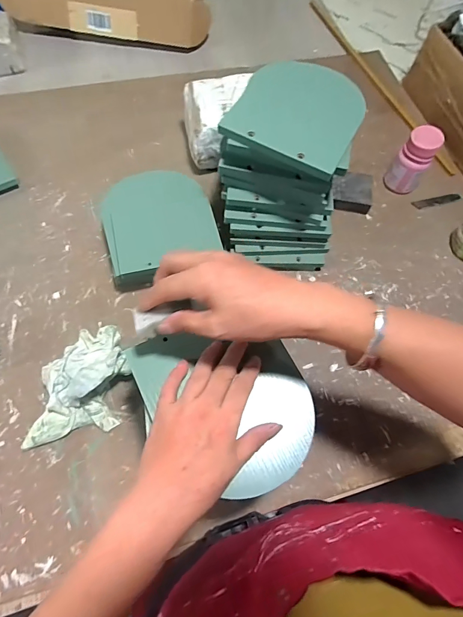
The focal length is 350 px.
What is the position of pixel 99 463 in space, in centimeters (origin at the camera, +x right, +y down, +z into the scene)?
(-16.6, 19.4, 44.1)

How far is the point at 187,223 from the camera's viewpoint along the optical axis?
1.784ft

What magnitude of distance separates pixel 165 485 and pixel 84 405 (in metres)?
0.23

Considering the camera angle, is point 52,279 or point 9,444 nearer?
point 9,444

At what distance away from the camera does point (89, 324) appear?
0.51 meters

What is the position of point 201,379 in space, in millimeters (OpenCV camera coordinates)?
(-27, 64, 317)

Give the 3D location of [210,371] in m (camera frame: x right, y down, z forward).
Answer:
(-0.020, 0.058, 0.323)

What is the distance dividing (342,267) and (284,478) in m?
0.38

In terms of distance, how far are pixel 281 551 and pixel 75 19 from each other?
1013mm

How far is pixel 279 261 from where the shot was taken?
56.1cm

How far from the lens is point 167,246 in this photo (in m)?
0.55

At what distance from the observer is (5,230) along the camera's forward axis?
0.58m

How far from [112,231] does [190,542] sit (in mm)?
426

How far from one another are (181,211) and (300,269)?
0.687 ft

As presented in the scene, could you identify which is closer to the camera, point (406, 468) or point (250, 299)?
point (250, 299)

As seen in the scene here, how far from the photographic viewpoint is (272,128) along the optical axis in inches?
16.47

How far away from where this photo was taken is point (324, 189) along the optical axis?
46.5 cm

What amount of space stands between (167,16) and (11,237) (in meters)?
0.58

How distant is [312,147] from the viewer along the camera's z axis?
409 mm

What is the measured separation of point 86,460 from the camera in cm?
44.1

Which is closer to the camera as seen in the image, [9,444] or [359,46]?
[9,444]

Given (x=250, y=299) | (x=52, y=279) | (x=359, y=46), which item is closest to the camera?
(x=250, y=299)

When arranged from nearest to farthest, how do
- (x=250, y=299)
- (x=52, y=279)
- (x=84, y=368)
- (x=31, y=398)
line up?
1. (x=250, y=299)
2. (x=84, y=368)
3. (x=31, y=398)
4. (x=52, y=279)
